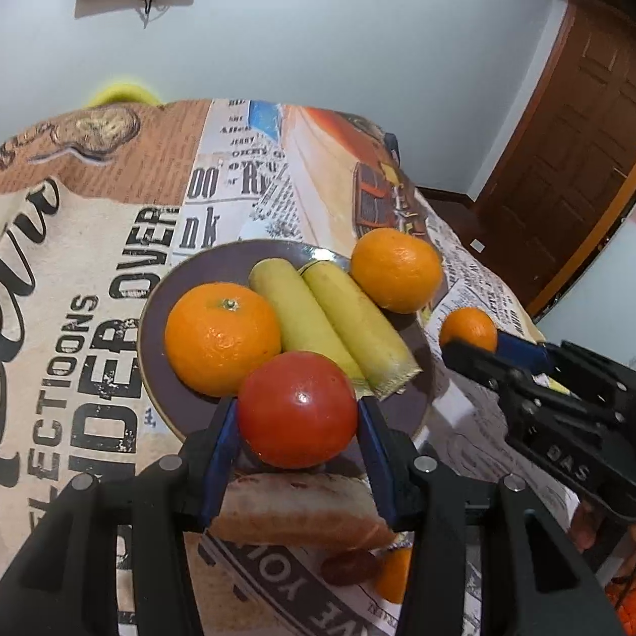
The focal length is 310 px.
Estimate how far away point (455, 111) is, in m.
1.22
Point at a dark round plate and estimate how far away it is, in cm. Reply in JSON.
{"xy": [188, 410], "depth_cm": 14.7}
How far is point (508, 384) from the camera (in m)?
0.11
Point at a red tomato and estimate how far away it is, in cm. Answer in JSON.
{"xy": [297, 408], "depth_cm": 10.0}
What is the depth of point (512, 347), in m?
0.15
